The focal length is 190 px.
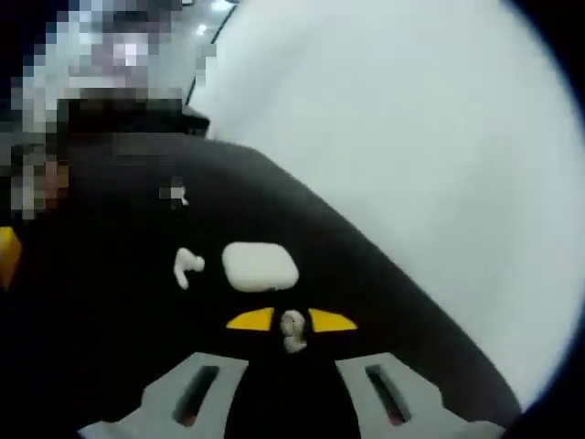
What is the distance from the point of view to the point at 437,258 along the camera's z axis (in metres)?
0.254

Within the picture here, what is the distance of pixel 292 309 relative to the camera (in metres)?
0.137

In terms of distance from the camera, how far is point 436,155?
0.247 m

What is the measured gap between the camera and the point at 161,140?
0.349 meters

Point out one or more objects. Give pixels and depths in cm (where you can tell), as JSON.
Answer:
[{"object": "closed white case", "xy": [260, 266], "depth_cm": 13.9}, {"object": "black table", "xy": [119, 302]}, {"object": "small white earphone", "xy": [292, 331]}]

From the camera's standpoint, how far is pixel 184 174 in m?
0.251

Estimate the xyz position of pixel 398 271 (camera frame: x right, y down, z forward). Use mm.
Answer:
(172, 83, 275)

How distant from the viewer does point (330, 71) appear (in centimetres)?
38.8

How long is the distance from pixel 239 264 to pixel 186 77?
232.1 cm

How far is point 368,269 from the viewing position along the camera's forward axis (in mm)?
242

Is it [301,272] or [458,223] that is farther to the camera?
[458,223]

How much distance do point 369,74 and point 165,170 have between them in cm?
44.5

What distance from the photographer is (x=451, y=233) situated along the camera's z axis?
0.236m

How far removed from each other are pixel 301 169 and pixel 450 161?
347 millimetres

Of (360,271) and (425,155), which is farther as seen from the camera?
(425,155)

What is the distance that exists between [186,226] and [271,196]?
0.170m

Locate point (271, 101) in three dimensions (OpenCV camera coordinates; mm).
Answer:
(-73, -405, 570)

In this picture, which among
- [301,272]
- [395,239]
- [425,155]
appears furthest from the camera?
[395,239]
